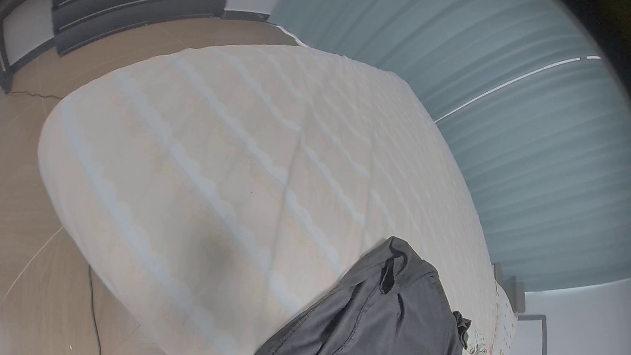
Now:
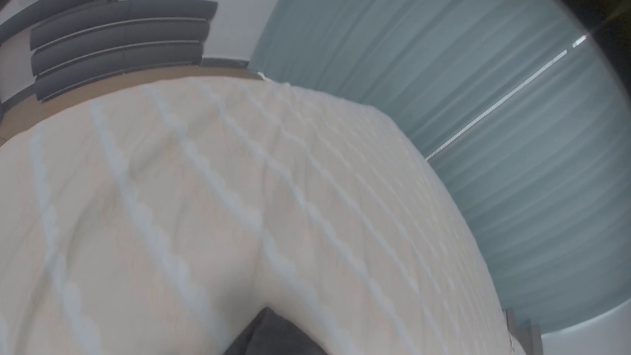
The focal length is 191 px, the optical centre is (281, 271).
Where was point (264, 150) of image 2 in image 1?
[358, 108]
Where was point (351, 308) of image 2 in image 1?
[404, 191]
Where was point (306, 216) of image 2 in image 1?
[382, 146]
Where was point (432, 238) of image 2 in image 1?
[437, 177]
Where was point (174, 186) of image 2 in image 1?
[336, 118]
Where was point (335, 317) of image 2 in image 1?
[400, 192]
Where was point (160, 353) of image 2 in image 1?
[354, 183]
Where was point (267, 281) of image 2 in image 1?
[378, 168]
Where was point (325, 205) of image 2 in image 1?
[388, 143]
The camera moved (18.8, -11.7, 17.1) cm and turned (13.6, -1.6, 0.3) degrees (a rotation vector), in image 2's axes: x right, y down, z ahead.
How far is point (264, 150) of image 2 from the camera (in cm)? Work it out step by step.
Match in image 1: (358, 108)
Lens distortion: too large to triangulate
Estimated depth ≈ 20.2 cm
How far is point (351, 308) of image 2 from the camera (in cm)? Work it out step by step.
Match in image 1: (404, 191)
Lens distortion: too large to triangulate
Estimated depth ≈ 17.7 cm
